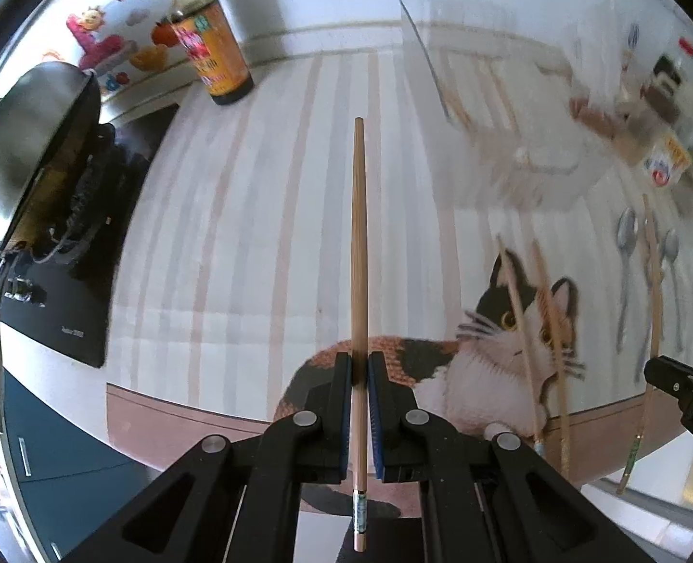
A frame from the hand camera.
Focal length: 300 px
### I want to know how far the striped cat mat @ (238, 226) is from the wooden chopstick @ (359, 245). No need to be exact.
18cm

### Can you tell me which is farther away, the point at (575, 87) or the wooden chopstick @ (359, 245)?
the point at (575, 87)

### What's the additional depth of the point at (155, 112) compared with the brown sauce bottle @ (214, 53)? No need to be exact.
11cm

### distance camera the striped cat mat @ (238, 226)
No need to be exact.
27cm

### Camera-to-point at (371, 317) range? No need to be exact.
23cm

